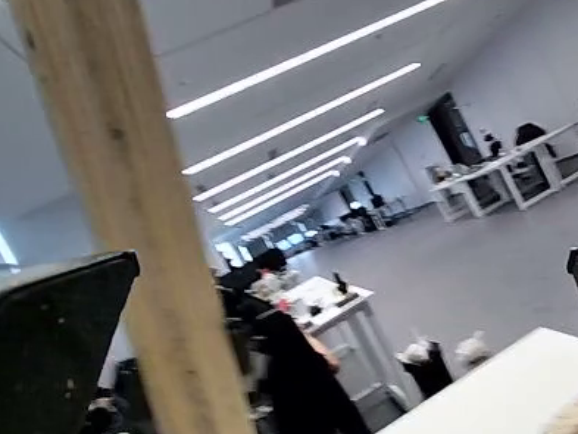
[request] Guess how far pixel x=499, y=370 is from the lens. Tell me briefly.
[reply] Around 74.8 centimeters.
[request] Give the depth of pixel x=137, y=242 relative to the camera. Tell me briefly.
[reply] Estimated at 18.4 centimeters.
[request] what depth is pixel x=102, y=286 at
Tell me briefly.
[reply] 8.7 centimeters from the camera.
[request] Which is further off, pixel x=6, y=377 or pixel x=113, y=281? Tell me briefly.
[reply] Pixel x=113, y=281.
